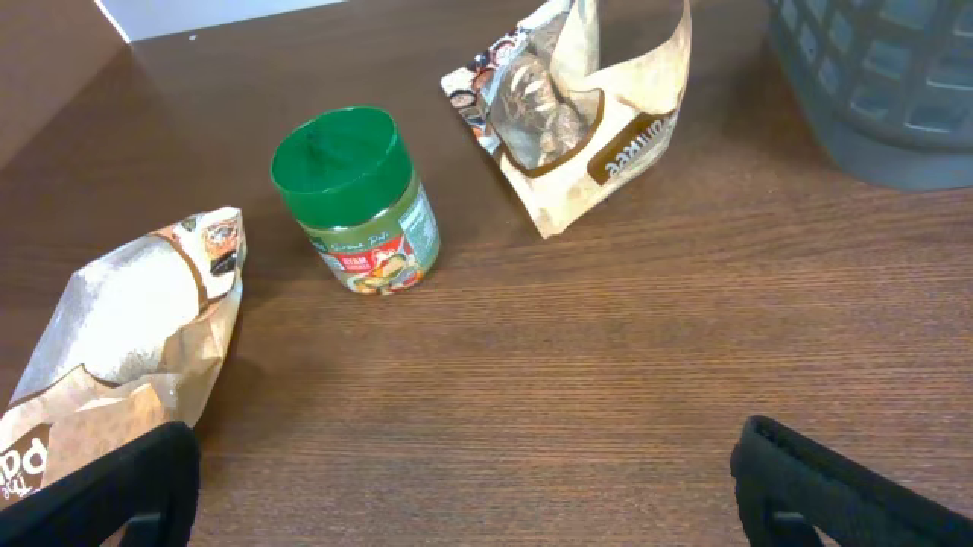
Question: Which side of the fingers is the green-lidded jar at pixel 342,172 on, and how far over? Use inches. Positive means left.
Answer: +2.6

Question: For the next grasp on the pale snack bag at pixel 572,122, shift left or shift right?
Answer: right

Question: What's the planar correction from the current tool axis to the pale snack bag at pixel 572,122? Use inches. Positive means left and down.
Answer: -2.0, -1.0

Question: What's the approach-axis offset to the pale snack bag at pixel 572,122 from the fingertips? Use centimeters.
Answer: 23.4

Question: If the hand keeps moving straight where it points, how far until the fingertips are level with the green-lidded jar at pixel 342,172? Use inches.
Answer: 6.2

